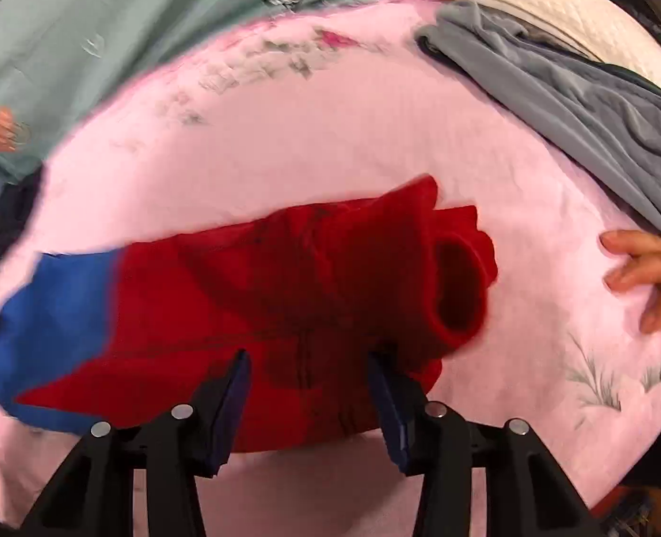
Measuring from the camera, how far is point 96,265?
0.186 meters

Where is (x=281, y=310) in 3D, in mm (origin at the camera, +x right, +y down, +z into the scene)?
(-24, 20, 141)

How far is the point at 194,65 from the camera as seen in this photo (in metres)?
0.382

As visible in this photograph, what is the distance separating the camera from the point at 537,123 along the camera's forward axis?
18.9 cm

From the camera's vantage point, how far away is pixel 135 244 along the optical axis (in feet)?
0.614

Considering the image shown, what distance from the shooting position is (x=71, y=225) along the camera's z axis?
27.5 cm

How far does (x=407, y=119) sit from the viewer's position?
209 mm

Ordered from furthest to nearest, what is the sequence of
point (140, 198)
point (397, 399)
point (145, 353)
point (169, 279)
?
point (140, 198), point (169, 279), point (145, 353), point (397, 399)

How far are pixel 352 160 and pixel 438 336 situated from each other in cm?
15.2

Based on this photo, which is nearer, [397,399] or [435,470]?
[435,470]

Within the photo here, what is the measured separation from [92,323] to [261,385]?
0.150 meters

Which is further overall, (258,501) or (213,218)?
(213,218)

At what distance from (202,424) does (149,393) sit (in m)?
0.096

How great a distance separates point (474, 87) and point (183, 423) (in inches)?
13.42

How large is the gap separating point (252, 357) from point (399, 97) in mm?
242

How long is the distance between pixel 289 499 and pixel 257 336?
0.082m

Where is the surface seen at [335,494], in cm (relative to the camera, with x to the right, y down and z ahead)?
(0.4, 9.6, 9.7)

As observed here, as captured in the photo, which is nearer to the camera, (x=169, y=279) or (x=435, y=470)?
(x=435, y=470)

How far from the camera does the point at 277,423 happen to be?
0.384 feet

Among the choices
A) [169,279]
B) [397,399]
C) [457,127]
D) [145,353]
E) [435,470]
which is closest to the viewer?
[435,470]

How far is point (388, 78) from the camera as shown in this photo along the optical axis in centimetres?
25.0

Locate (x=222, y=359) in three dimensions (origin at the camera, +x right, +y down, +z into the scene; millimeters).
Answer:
(-55, 46, 137)

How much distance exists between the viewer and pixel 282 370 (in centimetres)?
12.9
